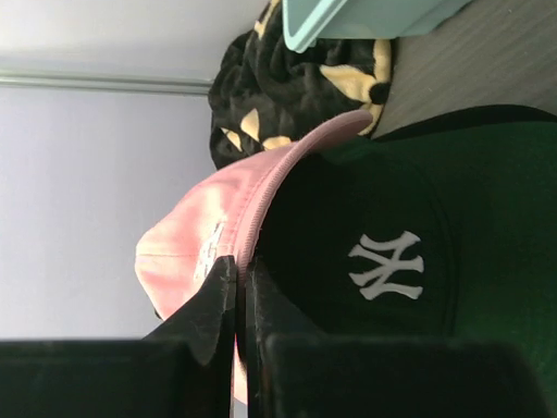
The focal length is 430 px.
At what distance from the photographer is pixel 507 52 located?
34.9cm

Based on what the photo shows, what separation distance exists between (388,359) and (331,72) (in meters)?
0.529

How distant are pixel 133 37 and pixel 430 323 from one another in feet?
2.536

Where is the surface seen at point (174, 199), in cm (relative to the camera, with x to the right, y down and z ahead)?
(-22.9, -2.0, 92.7)

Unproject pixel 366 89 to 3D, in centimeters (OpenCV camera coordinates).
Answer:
(10.1, -13.9, 50.8)

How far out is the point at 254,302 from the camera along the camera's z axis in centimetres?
10.0

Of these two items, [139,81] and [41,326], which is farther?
[139,81]

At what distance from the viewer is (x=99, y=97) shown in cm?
91.5

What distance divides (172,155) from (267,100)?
0.364 metres

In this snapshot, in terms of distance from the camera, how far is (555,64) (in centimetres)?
31.0

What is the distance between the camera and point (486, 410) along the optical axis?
32 millimetres

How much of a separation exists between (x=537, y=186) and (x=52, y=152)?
0.888m

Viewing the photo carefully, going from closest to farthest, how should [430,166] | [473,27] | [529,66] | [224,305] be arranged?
[224,305], [430,166], [529,66], [473,27]

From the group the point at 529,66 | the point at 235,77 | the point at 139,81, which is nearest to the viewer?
the point at 529,66

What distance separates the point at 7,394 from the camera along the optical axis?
3.0 cm

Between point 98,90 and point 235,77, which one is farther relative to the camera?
point 98,90

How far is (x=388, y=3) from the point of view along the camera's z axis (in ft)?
1.147

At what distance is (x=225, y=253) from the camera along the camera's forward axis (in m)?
0.146

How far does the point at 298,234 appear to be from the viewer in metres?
0.197

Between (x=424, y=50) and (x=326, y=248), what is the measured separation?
1.085 ft

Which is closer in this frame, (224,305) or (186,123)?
(224,305)

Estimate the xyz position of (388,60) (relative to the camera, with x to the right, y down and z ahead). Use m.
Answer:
(0.124, -0.168, 0.494)

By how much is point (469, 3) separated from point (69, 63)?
766 millimetres
